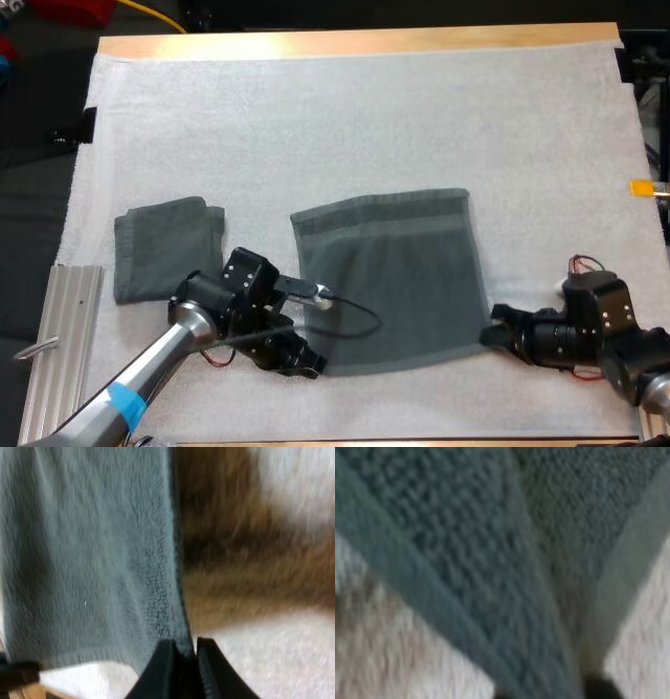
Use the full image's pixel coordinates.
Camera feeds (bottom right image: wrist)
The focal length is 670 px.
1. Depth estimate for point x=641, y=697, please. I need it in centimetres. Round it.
21 cm
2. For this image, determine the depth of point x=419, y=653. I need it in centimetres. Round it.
16 cm
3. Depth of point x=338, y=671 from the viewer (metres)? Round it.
0.15 m
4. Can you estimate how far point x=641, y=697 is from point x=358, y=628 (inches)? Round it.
4 in
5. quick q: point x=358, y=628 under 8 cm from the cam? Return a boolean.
False
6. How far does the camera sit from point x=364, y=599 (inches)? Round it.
6 in
